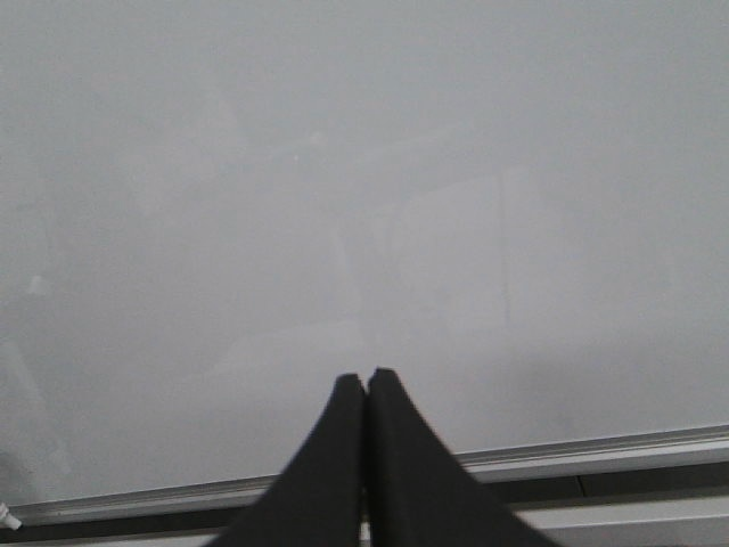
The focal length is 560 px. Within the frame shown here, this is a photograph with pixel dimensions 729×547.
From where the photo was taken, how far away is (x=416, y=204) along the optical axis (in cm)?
28.6

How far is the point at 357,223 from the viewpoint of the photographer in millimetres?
299

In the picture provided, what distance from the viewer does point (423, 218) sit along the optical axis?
288mm

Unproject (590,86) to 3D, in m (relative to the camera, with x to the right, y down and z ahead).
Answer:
(0.097, -0.076, 0.245)

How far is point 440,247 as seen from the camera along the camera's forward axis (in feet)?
0.957

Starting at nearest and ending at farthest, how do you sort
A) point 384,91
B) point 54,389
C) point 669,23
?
point 669,23, point 384,91, point 54,389

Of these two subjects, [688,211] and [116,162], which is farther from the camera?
[116,162]

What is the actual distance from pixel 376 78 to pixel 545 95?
77 mm

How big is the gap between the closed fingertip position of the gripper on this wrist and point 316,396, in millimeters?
246

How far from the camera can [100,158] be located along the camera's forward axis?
1.055 feet

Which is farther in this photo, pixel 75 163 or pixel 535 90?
pixel 75 163

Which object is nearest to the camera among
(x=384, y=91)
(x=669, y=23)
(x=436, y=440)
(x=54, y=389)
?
(x=436, y=440)

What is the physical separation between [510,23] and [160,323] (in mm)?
270

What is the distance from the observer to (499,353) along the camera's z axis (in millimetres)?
307

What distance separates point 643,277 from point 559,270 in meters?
0.038

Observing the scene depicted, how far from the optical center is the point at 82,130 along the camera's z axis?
31.7 centimetres

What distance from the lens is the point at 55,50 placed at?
0.301 m

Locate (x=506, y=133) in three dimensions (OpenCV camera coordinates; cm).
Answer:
(6.4, -5.9, 26.1)

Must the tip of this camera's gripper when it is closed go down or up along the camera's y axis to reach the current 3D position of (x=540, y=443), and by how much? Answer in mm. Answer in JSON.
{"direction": "down", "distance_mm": 73}

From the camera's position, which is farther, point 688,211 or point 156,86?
point 156,86

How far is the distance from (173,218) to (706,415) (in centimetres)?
30.7

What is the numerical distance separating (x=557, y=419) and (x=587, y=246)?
0.105 metres

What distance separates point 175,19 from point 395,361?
0.708 feet

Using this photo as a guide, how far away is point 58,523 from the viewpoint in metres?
0.472

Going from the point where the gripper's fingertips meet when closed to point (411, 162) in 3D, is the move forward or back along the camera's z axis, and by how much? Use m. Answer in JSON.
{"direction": "forward", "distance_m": 0.160}

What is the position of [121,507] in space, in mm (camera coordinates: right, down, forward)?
(-186, 185, 422)

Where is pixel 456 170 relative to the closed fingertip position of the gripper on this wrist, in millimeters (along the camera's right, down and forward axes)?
(42, -76, 156)
